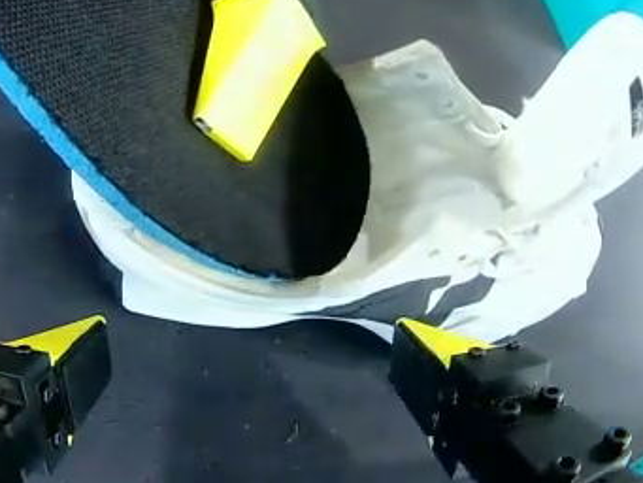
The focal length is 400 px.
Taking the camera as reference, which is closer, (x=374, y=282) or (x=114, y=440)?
(x=374, y=282)

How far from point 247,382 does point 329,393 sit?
0.142 ft

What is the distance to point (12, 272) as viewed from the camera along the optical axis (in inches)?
6.82

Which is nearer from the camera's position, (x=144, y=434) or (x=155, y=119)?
(x=155, y=119)

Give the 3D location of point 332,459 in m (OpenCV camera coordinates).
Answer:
(0.011, 0.119, 0.194)

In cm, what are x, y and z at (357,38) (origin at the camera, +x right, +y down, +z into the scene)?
(3.1, -14.9, 26.8)

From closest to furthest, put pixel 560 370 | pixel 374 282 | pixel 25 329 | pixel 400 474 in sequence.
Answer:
pixel 374 282, pixel 25 329, pixel 400 474, pixel 560 370

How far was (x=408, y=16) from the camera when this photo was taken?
28.9cm

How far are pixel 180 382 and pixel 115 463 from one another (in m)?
0.061

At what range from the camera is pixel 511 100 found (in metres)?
0.291

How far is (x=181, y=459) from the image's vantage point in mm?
175

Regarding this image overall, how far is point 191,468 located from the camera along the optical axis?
0.575 feet

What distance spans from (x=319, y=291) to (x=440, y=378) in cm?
4.8

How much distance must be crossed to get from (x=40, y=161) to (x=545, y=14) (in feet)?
1.679

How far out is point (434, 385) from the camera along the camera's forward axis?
0.292ft

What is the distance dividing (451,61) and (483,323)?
0.687ft

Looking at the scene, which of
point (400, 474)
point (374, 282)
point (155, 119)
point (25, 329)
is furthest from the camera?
point (400, 474)

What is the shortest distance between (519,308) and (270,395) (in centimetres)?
13.3

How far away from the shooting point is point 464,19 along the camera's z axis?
0.307m

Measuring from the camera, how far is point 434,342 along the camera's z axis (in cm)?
10.1

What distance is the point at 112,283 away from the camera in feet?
0.617

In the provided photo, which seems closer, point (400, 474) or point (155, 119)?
point (155, 119)

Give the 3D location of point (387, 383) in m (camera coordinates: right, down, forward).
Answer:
(0.039, 0.080, 0.211)
